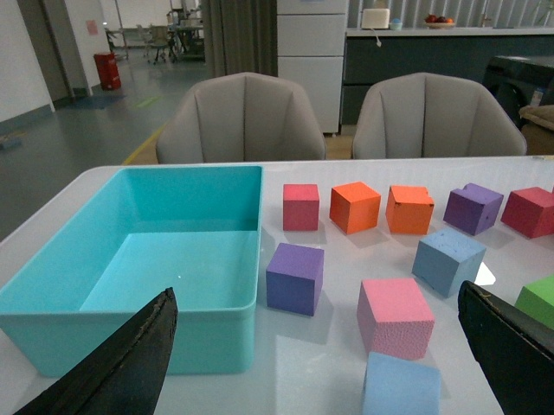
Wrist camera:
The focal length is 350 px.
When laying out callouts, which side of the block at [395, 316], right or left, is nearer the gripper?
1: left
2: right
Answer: 1
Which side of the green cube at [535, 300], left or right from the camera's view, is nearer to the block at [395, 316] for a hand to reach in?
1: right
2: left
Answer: 2
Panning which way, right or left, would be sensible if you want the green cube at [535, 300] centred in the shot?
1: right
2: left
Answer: 1
